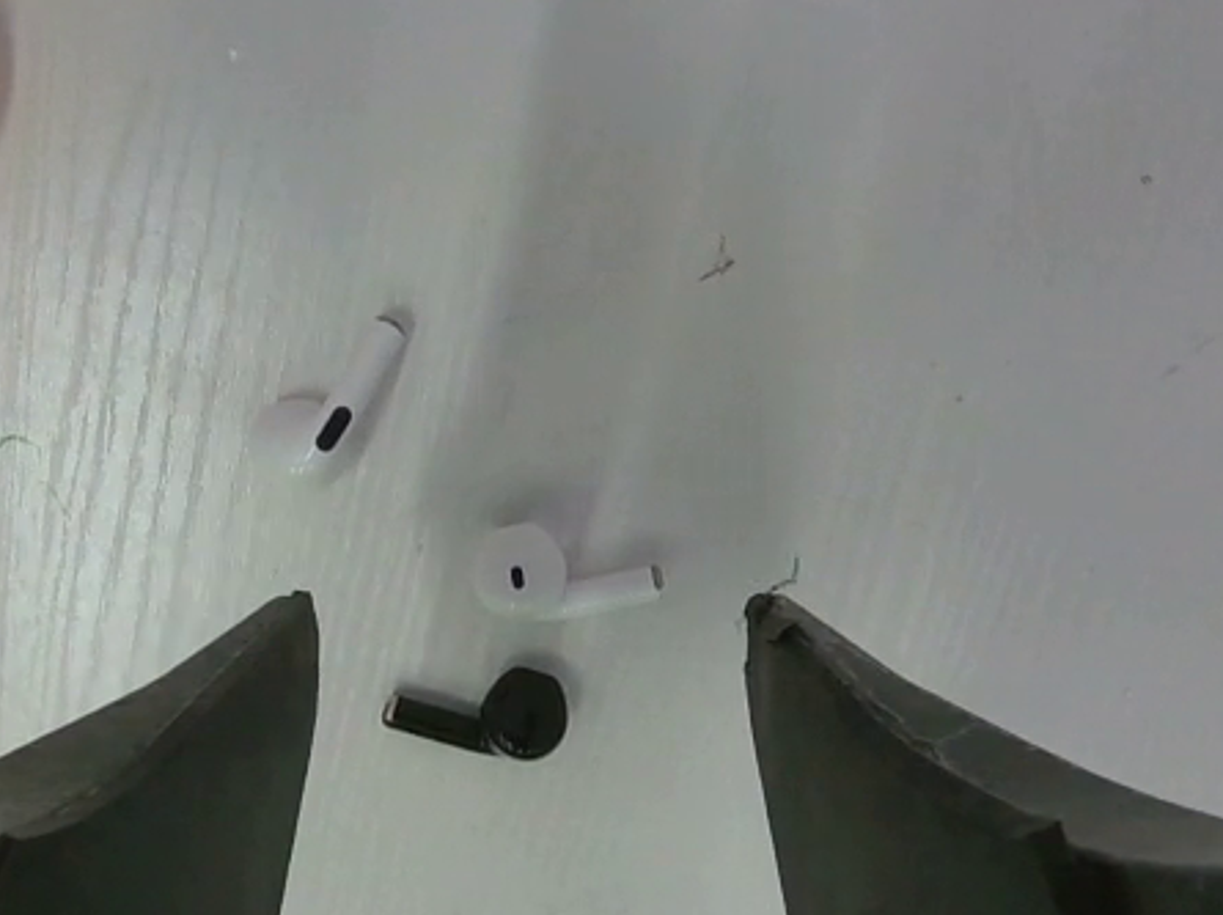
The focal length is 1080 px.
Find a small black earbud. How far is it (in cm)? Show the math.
Location: (523, 718)
Endpoints: (386, 714), (567, 714)
Apparent size = 567 - 386 = 181 px
Real size ~ 3.3 cm
Distance from the camera = focal length * real size / apparent size = 1080 * 3.3 / 181 = 19.7 cm
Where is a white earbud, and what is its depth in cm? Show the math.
Location: (523, 581)
Endpoints: (477, 566), (664, 581)
Apparent size = sqrt((664 - 477)**2 + (581 - 566)**2) = 188 px
Real size ~ 3.2 cm
Distance from the camera = focal length * real size / apparent size = 1080 * 3.2 / 188 = 18.4 cm
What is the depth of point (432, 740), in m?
0.199
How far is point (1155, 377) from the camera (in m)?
0.184
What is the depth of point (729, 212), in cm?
17.4
